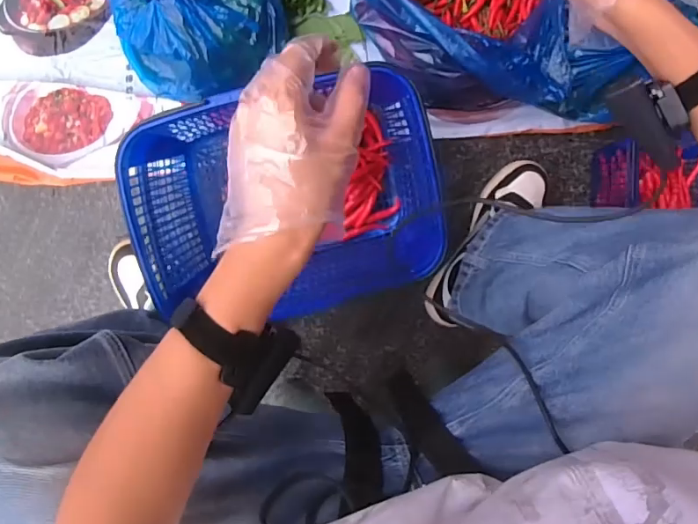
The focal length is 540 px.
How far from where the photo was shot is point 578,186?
2.709ft

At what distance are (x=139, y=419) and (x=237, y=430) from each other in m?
0.139

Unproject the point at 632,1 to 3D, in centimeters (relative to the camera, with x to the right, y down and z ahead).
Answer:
(17.7, -17.0, 28.6)

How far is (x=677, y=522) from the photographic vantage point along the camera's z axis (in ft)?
0.713

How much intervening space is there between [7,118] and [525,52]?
2.535 ft

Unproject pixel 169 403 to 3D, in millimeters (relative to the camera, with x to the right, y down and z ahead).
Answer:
(-107, 82, 298)

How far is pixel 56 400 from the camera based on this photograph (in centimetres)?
34.2

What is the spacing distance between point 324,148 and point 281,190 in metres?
0.041

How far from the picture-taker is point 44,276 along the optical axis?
2.407ft

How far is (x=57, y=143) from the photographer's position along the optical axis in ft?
2.349

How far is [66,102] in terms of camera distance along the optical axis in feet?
2.317

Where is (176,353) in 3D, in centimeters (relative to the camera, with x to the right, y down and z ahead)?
(-10.6, 5.5, 31.5)

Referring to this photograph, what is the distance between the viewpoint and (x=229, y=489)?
38.9 centimetres

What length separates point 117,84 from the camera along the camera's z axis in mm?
712

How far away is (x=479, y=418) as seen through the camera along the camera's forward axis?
463 mm
